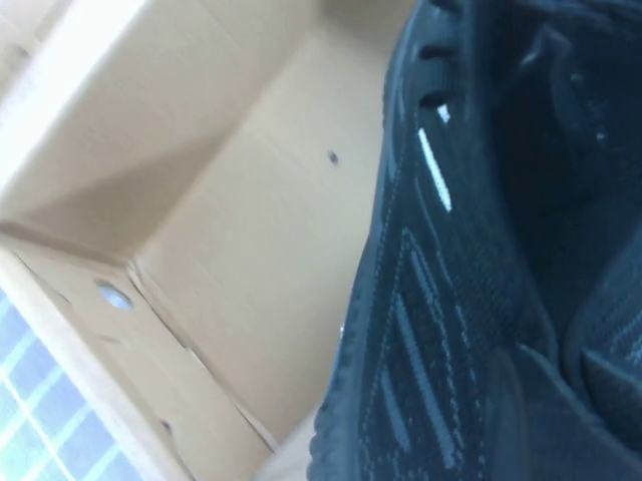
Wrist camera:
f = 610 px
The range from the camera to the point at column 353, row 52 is 0.42 metres.
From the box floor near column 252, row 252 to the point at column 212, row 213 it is 0.05 metres.
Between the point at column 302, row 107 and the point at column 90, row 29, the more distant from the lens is the point at column 302, row 107.
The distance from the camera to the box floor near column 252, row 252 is 0.43 metres.
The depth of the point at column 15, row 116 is 0.40 metres.
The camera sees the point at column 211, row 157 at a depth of 0.45 metres.
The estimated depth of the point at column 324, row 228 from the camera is 0.41 metres.
